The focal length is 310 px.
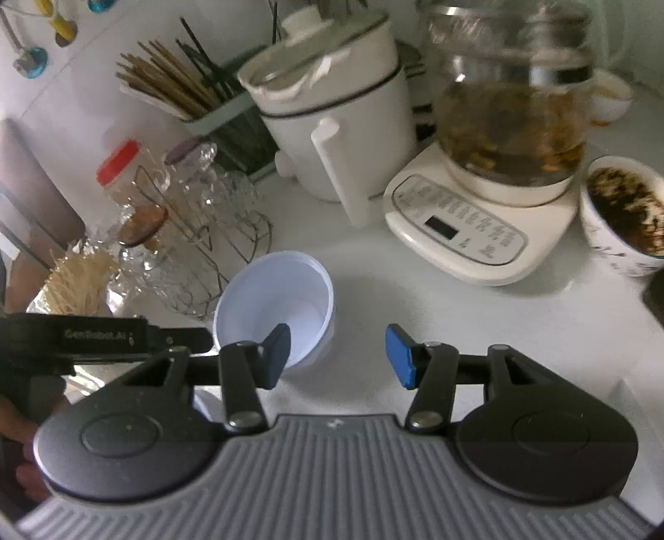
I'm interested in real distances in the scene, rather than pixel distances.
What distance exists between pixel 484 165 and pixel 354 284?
0.165 m

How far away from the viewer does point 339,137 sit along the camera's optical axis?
22.7 cm

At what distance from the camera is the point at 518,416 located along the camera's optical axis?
0.162 ft

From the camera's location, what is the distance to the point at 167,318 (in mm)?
352

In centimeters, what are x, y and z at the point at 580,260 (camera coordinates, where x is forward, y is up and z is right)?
(22.1, -0.6, 23.3)

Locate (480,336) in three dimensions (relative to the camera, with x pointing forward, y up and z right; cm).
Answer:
(22.4, -6.8, 11.9)

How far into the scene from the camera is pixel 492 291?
24.1cm

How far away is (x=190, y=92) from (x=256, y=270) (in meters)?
0.287

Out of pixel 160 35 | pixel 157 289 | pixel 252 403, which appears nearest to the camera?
pixel 252 403

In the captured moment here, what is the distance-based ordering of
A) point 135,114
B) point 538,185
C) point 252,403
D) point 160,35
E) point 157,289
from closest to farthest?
point 252,403
point 538,185
point 157,289
point 160,35
point 135,114

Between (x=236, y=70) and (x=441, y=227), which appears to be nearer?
(x=441, y=227)

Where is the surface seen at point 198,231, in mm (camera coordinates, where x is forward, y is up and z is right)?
(285, 22, -139)

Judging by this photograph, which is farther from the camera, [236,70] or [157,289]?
[236,70]

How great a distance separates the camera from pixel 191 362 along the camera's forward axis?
0.081m

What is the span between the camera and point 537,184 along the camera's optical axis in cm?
21.2

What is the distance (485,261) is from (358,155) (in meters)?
0.157

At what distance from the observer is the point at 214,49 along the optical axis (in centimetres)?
37.5

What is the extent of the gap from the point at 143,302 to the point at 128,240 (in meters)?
0.201

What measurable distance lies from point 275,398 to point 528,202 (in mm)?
288

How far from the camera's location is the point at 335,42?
217mm

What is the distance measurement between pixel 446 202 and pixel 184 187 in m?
0.263

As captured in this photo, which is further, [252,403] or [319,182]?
[319,182]

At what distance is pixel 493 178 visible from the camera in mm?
230
